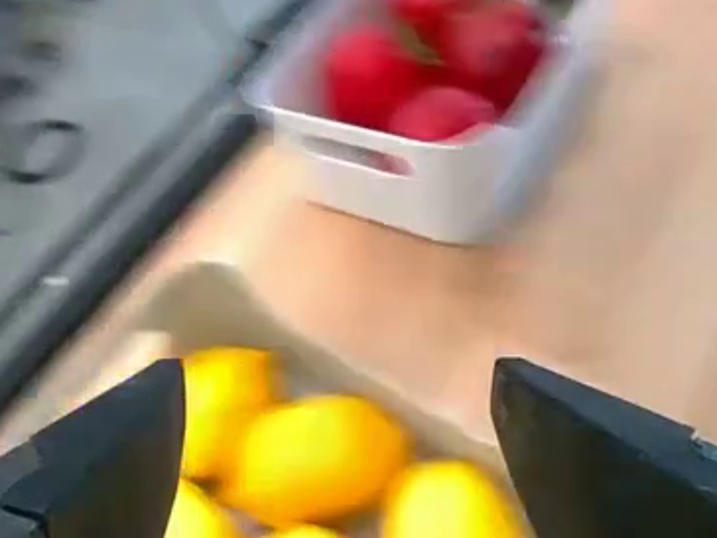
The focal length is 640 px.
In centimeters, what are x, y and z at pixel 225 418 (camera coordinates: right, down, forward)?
(-5.8, 6.5, 27.3)

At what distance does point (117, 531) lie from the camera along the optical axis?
0.237ft

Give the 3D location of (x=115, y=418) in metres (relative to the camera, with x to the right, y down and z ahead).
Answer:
(-0.031, 0.019, 0.077)

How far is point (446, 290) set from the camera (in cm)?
34.6

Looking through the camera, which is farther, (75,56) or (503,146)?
(75,56)

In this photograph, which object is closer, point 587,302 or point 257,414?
point 257,414

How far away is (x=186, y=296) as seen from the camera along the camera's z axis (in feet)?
0.942

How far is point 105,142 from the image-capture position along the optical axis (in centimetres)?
204.3

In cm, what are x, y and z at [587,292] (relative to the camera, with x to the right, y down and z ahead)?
(11.1, 1.2, 33.0)

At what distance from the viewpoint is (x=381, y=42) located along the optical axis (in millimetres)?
370

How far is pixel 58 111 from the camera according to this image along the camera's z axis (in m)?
2.227

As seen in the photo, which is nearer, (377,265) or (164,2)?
(377,265)

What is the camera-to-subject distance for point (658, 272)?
0.328 meters

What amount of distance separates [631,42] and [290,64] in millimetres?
222

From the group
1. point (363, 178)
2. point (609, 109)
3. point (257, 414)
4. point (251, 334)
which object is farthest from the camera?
point (609, 109)

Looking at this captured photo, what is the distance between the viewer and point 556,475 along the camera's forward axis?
0.089 m

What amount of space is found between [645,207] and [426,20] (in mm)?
164

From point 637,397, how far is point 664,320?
0.138 ft

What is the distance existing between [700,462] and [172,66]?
2397mm

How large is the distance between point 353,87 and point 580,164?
5.33 inches

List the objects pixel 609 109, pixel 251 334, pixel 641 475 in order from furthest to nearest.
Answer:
pixel 609 109
pixel 251 334
pixel 641 475

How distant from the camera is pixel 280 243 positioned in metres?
0.391
